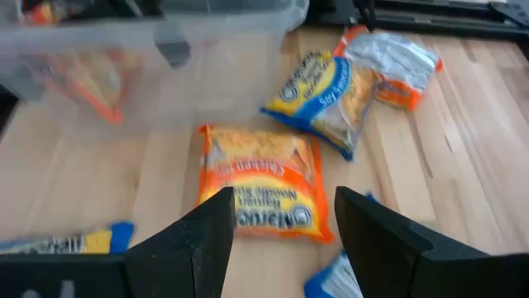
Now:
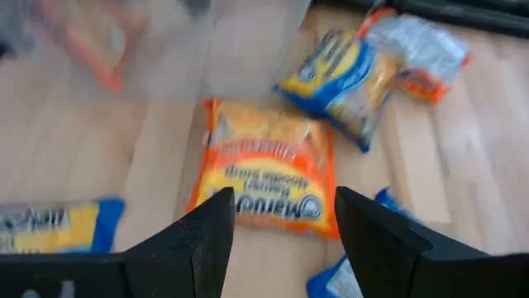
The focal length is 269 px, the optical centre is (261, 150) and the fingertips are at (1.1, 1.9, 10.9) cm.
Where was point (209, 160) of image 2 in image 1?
[206, 181]
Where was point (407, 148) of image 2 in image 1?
[389, 153]
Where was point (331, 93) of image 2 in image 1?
[313, 109]
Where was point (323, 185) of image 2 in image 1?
[312, 195]
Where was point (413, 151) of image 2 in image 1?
[396, 155]
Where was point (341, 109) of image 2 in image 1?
[324, 124]
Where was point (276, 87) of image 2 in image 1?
[263, 108]
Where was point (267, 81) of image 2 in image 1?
[254, 103]
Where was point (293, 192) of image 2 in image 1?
[285, 203]
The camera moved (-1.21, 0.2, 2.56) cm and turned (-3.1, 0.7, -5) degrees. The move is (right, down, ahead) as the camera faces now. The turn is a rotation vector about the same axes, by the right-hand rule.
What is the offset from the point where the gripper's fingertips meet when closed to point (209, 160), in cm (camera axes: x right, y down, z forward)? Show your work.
In image 1: (206, 181)
Lens distortion: small
With the camera's turn undone = (206, 181) rotated by (3.1, -0.7, 5) degrees = (201, 161)
Parallax in x = 201 − 209 = -8 px, too small to triangulate
Depth ≈ 22.2 cm
Right of the camera = (x − centre x) × depth ÷ focal length = (209 − 261) × 22.2 ÷ 269 = -4.3 cm
Down from the camera = (y − centre y) × depth ÷ focal length = (160 − 150) × 22.2 ÷ 269 = 0.8 cm
Offset = (right, down, depth) − fingertips = (-4.3, 0.8, 22.2) − (1.1, 1.9, 10.9) = (-5.4, -1.1, 11.3) cm
Would closing now pinch that exact spot? no
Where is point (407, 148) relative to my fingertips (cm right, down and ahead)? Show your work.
In image 1: (389, 153)
Lens distortion: small
With the camera's turn undone = (389, 153) rotated by (3.1, -0.7, 5) degrees = (385, 149)
Parallax in x = 385 − 407 = -22 px
Pixels from centre = 385 − 261 = 124 px
Depth = (focal length × move right − pixels from centre × move ahead) ÷ parallax = (269 × (-1.21) − 124 × 2.56) ÷ (-22) = (-325.49 − 317.44) ÷ (-22) = -642.93 ÷ (-22) = 29.2 cm
Right of the camera = (x − centre x) × depth ÷ focal length = (407 − 261) × 29.2 ÷ 269 = 15.8 cm
Down from the camera = (y − centre y) × depth ÷ focal length = (148 − 150) × 29.2 ÷ 269 = -0.2 cm
Offset = (right, down, depth) − fingertips = (15.8, -0.2, 29.2) − (1.1, 1.9, 10.9) = (14.7, -2.1, 18.3) cm
Would closing now pinch that exact spot? no
